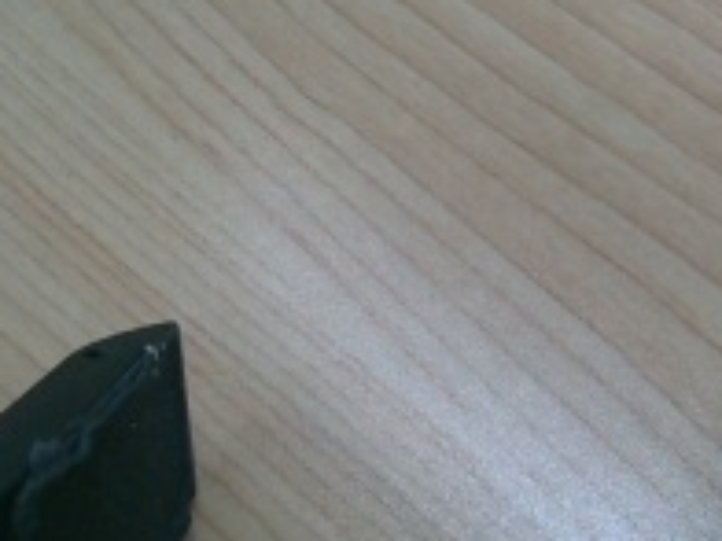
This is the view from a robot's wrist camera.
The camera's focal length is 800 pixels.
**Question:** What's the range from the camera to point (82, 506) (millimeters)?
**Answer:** The camera is 67 mm from point (82, 506).

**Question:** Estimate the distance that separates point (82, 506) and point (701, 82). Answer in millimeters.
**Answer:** Around 114 mm, point to point.

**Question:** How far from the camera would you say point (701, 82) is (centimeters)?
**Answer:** 13.0 cm from the camera.

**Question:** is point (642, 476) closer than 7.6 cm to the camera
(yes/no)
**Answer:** no

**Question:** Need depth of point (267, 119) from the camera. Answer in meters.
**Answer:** It's roughly 0.135 m from the lens.

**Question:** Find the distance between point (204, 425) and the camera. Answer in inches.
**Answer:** It's roughly 4.2 in from the lens.

